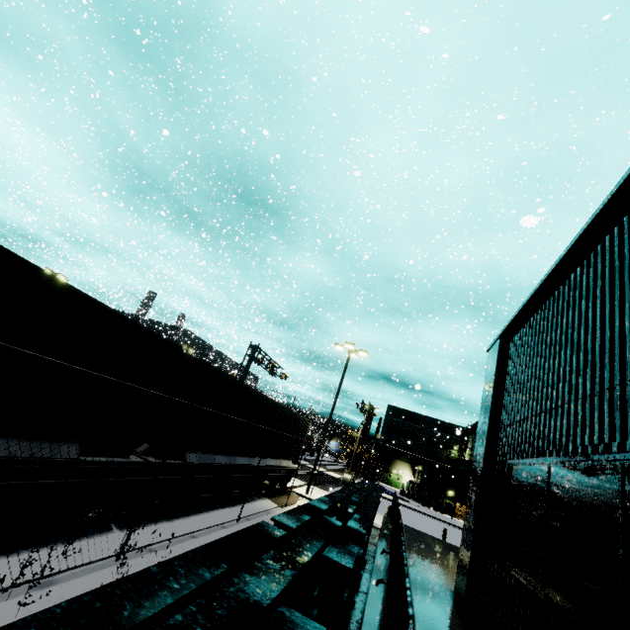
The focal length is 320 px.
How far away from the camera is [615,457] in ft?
9.28

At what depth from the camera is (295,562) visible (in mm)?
2333

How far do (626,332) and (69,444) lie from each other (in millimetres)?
8071

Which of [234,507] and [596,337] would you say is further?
[234,507]

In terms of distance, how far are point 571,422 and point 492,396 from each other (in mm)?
2985

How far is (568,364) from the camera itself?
13.2ft

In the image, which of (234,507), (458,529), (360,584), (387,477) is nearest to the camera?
(360,584)

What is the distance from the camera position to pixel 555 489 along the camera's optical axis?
390 centimetres

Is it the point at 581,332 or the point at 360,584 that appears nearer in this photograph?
the point at 581,332

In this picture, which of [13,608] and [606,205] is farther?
[13,608]

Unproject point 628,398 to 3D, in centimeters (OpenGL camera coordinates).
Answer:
(274, -73, -277)

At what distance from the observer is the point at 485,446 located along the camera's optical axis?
614 centimetres

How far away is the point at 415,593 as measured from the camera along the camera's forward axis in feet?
17.2

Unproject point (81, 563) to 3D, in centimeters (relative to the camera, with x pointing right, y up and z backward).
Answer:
(-411, -436, -554)

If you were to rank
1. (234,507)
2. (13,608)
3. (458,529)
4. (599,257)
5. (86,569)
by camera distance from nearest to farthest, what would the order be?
(599,257)
(13,608)
(86,569)
(234,507)
(458,529)

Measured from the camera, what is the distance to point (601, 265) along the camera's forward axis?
3745 mm

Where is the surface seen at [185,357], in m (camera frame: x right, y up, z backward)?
(-3.71, -1.22, -9.01)

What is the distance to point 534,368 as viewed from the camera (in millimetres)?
5116

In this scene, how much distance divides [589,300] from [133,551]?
359 inches

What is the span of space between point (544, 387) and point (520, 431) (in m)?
0.98

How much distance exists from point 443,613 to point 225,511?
26.6ft

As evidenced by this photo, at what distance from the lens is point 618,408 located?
2.87 metres

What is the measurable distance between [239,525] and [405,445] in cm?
6060
